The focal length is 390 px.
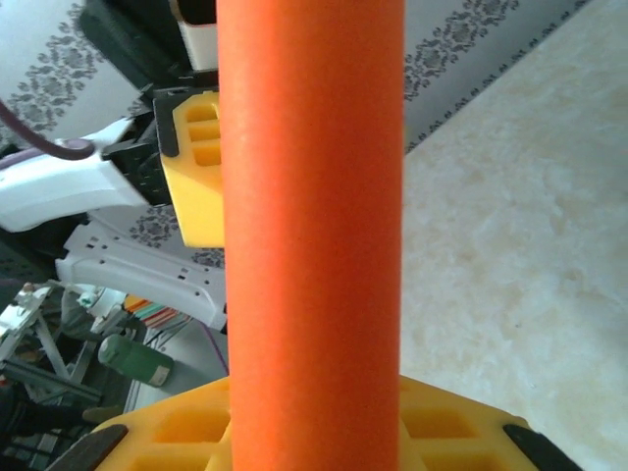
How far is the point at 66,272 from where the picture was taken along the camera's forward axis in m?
0.41

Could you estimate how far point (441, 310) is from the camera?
439mm

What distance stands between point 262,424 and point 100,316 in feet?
4.70

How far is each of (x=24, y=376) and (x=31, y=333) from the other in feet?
1.14

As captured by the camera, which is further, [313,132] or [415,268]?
[415,268]

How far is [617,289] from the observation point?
0.33 metres

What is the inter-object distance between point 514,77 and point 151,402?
0.90 metres

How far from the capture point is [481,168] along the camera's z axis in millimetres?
524

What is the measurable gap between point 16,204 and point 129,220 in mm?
385

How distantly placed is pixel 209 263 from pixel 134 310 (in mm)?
233

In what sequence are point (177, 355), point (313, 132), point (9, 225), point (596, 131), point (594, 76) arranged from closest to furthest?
point (313, 132) < point (9, 225) < point (596, 131) < point (594, 76) < point (177, 355)

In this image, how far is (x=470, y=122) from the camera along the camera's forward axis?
599 millimetres

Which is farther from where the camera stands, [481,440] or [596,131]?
[596,131]

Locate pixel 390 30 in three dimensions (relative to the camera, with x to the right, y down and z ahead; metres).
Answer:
(0.009, -0.025, 0.046)

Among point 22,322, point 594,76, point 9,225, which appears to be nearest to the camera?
point 9,225

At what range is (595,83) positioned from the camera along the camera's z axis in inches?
18.54

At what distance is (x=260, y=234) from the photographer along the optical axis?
0.04 m

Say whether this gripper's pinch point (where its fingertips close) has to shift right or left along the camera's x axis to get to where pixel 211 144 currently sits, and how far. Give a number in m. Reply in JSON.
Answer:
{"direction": "left", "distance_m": 0.036}

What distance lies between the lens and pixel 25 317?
2682mm

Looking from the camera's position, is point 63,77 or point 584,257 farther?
point 63,77

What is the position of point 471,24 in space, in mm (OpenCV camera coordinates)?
(262, -359, 636)

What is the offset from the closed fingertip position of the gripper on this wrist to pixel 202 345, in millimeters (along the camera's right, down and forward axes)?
(-230, 182, 697)

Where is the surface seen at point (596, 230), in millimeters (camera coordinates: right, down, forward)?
(272, -9, 368)

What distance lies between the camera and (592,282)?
34.4cm

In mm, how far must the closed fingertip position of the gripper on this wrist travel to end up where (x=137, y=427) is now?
42

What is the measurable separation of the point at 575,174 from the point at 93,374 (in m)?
3.76

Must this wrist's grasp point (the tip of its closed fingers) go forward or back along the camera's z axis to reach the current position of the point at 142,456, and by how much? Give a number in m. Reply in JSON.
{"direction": "back", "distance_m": 0.036}
